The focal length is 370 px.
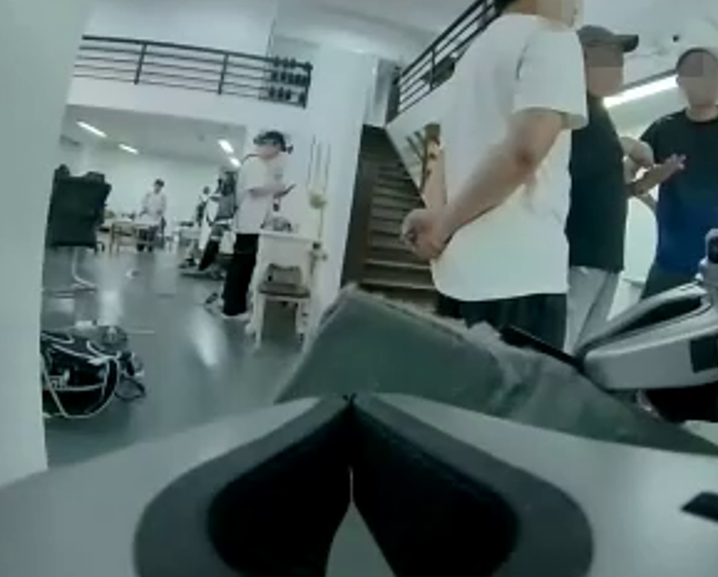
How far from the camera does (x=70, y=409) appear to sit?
1186mm

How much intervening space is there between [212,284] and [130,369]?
210.1cm

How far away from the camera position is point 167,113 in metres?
4.297

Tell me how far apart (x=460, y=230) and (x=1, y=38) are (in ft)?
2.828

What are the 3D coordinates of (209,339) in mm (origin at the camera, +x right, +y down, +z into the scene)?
(-937, 343, 2309)

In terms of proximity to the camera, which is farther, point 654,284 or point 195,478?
point 654,284

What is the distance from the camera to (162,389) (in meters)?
1.625

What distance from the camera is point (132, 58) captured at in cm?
391.9

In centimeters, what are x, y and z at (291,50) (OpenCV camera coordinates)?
(-94.4, -337.8, 463.7)

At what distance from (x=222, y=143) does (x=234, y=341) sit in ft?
11.985

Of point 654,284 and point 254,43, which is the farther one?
point 254,43

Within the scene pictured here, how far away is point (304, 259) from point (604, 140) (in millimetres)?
1855

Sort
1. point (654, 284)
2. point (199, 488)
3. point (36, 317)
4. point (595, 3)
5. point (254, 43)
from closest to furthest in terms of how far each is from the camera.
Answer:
point (199, 488) → point (36, 317) → point (654, 284) → point (595, 3) → point (254, 43)

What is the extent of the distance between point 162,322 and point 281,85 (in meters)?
3.662

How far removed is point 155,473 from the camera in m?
0.068

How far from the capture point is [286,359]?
225.4cm

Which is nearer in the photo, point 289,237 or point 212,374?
point 212,374

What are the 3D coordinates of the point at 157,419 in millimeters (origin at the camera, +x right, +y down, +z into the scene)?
(-796, 552, 1404)

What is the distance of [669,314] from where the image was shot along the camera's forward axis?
211 millimetres

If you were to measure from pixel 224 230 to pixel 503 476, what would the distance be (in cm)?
299.7

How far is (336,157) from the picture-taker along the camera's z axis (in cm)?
252.4

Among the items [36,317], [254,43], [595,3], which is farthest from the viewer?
[254,43]

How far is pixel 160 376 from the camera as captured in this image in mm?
1719
